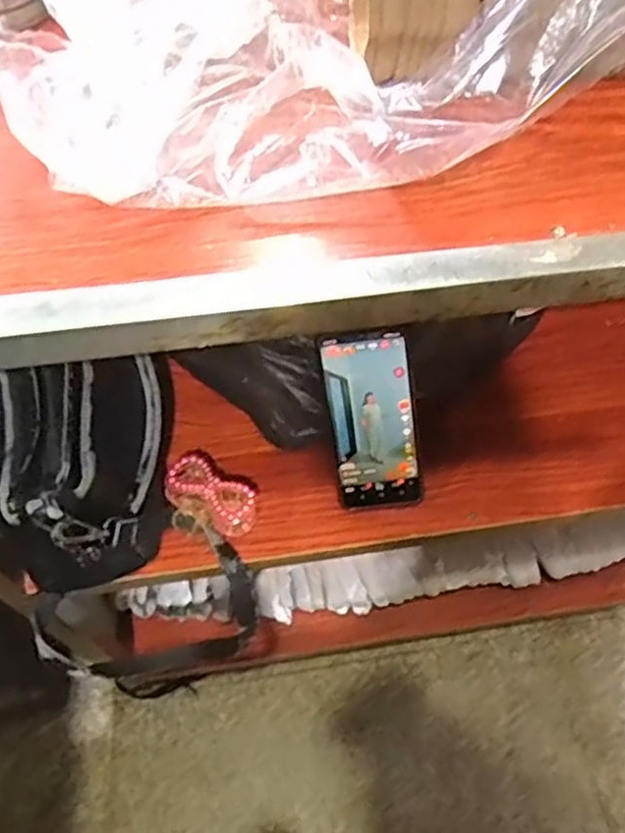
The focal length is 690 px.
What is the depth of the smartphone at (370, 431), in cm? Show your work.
Opposite edges: (360, 334), (385, 506)
Real span across the view: about 14.9 cm
Apparent span = sqrt((385 - 360)^2 + (506 - 334)^2) = 174 px
Distance = focal length * real span / apparent span = 690 * 14.9 / 174 = 59.1 cm
